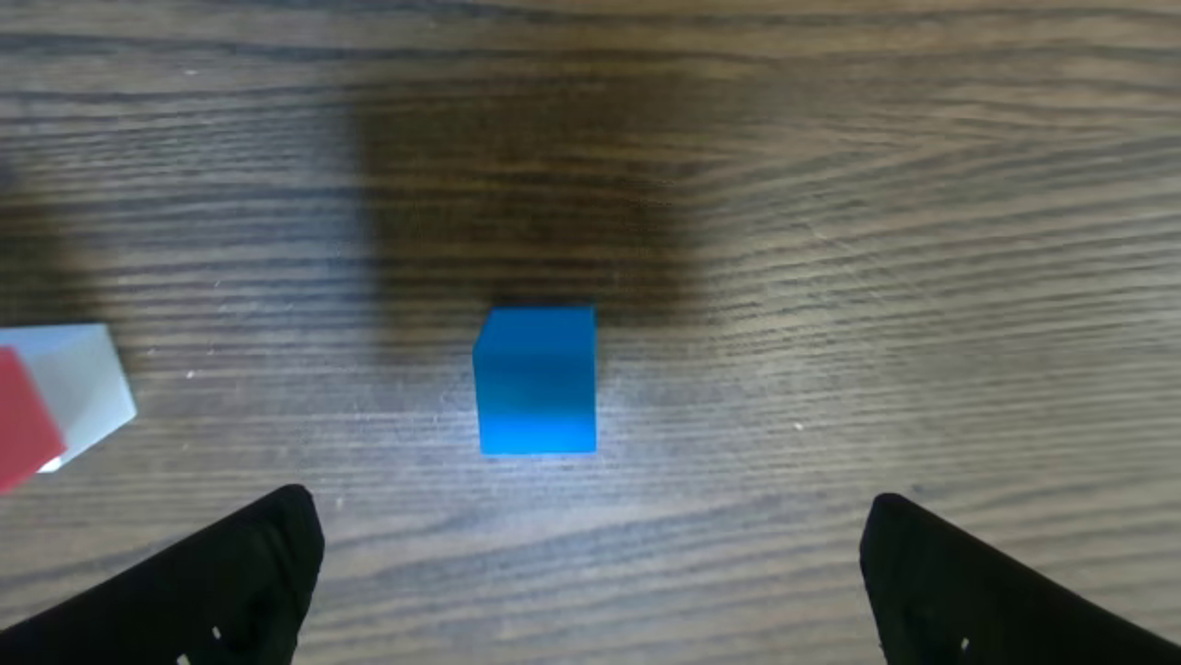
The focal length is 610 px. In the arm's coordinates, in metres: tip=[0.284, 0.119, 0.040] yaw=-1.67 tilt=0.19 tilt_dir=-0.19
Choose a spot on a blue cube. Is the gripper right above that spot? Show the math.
Blue cube: pixel (537, 377)
Where the gripper would land: (588, 434)
Error right in the picture ~ -0.011 m
Error up in the picture ~ 0.013 m
Picture right, in the arm's axes = (cos(yaw), sin(yaw)) = (cos(-1.67), sin(-1.67)) = (-0.099, -0.995)
Picture up, in the arm's axes = (-sin(yaw), cos(yaw)) = (0.995, -0.099)
Move = error right * picture right + error up * picture up = -0.011 * (-0.099, -0.995) + 0.013 * (0.995, -0.099) = (0.014, 0.010) m
New position = tip + move = (0.284, 0.119) + (0.014, 0.010) = (0.298, 0.129) m
Distance to move = sqrt(0.014**2 + 0.010**2) = 0.017 m
Lined up (within 0.02 m)? 0.017 < 0.02, so yes
